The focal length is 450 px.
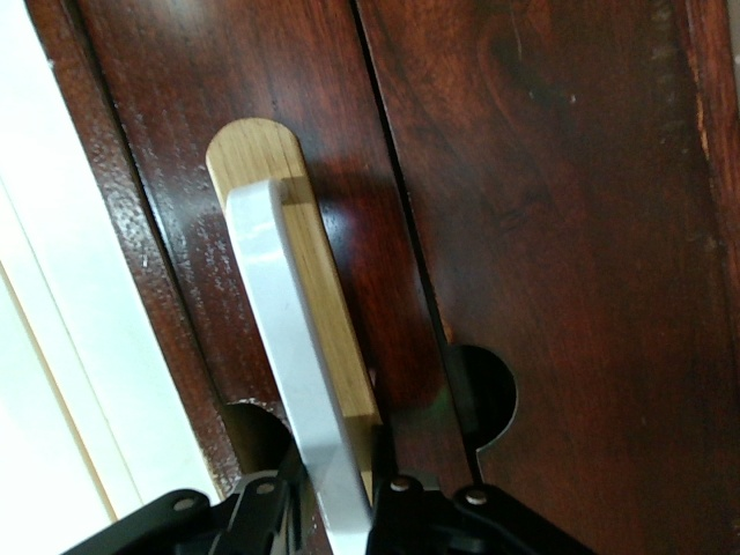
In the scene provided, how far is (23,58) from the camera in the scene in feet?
0.445

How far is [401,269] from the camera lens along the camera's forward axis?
0.496ft

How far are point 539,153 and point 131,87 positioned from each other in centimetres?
13.0

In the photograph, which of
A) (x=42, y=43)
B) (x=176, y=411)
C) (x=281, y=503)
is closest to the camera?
(x=281, y=503)

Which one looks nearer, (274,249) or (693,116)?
(274,249)

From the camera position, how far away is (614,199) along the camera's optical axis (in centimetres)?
14.8

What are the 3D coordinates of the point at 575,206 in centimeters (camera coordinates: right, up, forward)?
(6.7, 2.6, 14.8)

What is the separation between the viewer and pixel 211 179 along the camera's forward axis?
0.145 meters

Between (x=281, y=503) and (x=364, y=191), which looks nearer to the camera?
(x=281, y=503)

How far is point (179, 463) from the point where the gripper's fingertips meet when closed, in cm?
6.2

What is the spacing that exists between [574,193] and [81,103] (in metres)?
0.160

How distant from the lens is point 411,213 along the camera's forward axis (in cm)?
14.7

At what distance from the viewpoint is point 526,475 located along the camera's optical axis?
0.551ft

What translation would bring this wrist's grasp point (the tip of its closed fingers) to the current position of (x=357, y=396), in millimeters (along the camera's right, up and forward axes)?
(7, 15, -13)

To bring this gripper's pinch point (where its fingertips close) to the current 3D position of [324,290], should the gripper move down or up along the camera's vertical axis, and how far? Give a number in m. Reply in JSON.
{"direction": "up", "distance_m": 0.050}

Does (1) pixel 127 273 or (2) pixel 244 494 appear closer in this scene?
(2) pixel 244 494

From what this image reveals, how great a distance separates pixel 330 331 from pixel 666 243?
118 mm

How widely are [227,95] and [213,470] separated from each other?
0.434 ft

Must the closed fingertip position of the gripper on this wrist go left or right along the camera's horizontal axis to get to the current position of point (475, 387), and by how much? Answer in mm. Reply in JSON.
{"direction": "right", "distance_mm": 49}

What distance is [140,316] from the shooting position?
0.507ft

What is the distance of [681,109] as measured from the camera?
0.468ft

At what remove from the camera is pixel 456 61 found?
0.138 meters

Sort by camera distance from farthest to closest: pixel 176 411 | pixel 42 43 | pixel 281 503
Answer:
pixel 176 411, pixel 42 43, pixel 281 503

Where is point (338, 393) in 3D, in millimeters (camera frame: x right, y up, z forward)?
(-12, -36, 149)

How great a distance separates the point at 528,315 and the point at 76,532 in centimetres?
18.9

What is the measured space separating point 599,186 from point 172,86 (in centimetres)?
14.0

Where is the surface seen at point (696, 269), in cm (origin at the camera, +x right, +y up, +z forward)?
(11.2, 0.5, 15.4)
